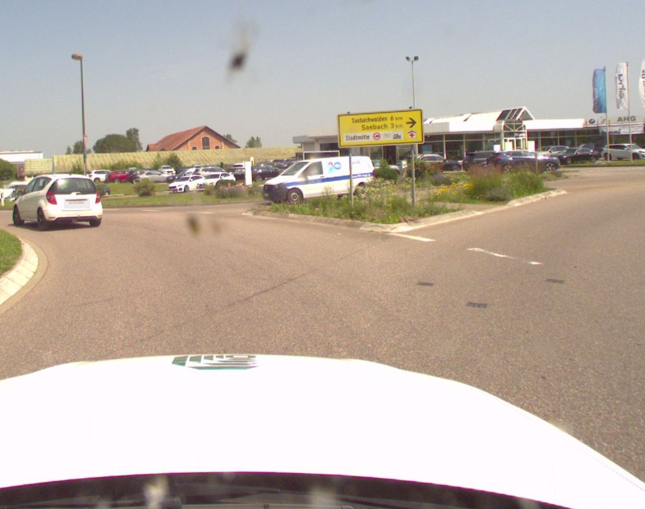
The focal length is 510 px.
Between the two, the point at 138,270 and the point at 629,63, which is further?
the point at 629,63

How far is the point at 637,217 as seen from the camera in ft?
48.5

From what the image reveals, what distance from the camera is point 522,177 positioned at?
74.1ft

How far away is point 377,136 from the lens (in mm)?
15485

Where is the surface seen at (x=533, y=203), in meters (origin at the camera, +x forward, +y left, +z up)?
(18.66, -6.57, 1.78)

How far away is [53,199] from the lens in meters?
12.5

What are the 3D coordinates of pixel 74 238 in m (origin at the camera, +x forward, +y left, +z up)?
(10.99, 5.68, 0.26)

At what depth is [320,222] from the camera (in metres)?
14.7

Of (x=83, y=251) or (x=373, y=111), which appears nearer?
(x=83, y=251)

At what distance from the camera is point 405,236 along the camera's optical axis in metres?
11.6

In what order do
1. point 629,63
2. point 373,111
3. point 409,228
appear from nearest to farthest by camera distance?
point 409,228 < point 373,111 < point 629,63

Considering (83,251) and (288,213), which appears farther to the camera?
(288,213)

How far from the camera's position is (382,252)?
960 cm

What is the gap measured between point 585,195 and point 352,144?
10231 mm

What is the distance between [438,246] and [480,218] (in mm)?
5011

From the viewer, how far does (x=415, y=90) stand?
1637 inches

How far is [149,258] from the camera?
840cm

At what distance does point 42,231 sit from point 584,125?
67110mm

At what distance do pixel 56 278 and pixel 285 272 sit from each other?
323cm

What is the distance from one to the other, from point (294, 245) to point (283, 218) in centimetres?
559

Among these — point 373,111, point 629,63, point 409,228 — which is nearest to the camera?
point 409,228

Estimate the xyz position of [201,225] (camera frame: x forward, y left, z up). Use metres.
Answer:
(13.77, 3.35, 0.72)

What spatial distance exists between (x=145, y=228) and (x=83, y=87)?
16.6 metres
